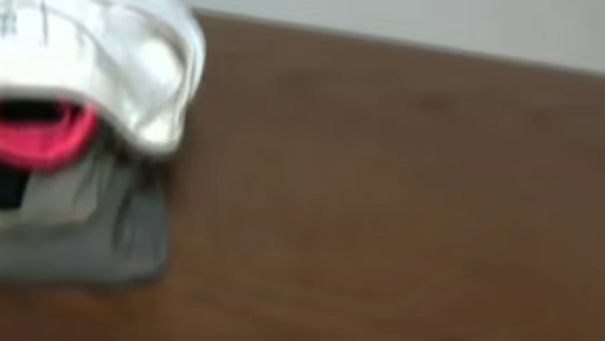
Question: Estimate how far from the lens pixel <143, 109> is. Measure in m.
Answer: 0.320 metres.

Question: Estimate how far from the lens pixel <580, 92> is. Measure in m.
Answer: 0.631 metres.

Question: Estimate how far from the lens pixel <152, 267> is. Measure in m.
Answer: 0.343 metres.

Question: Estimate how far from the lens pixel <194, 114> is. Measure in m.
Answer: 0.478 metres.

Question: Estimate how far from the lens pixel <431, 79> is. Measure in m.
Answer: 0.592 metres.

